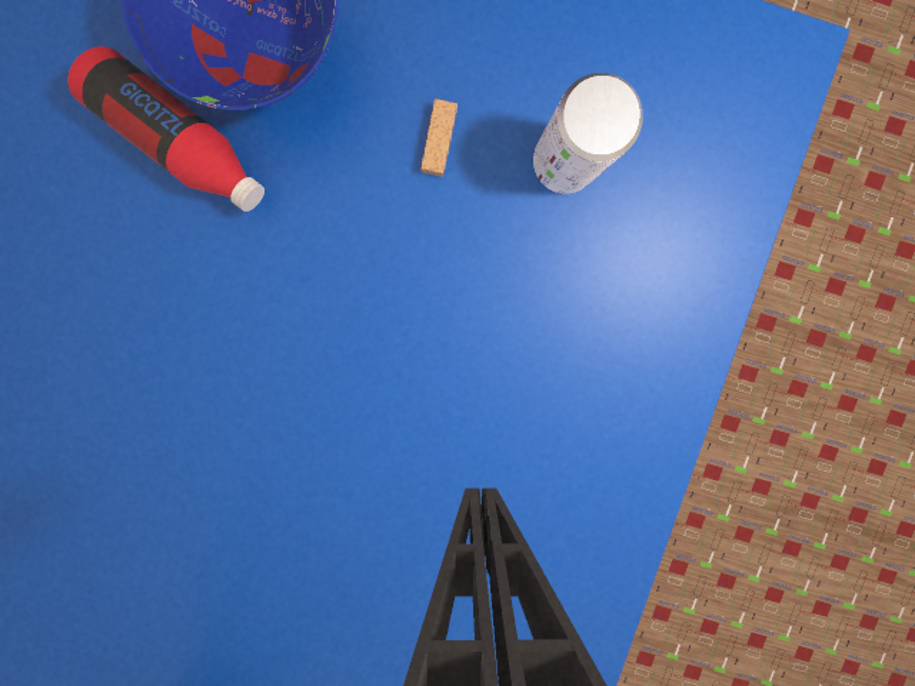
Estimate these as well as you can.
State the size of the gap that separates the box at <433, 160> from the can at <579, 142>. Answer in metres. 0.08 metres
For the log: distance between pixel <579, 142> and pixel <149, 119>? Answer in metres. 0.37 metres
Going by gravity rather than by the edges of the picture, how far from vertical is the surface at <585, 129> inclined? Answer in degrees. 90 degrees
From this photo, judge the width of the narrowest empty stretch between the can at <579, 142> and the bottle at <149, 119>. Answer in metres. 0.26 metres
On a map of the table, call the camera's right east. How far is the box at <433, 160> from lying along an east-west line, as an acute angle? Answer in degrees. 78 degrees
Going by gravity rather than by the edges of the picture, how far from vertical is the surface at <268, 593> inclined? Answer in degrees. 90 degrees
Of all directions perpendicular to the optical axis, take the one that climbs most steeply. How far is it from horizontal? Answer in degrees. 5 degrees
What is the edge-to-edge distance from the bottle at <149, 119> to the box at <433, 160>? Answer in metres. 0.15 metres
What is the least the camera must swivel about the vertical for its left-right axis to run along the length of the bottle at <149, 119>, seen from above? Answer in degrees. 38 degrees
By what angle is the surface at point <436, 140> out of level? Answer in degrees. 0 degrees
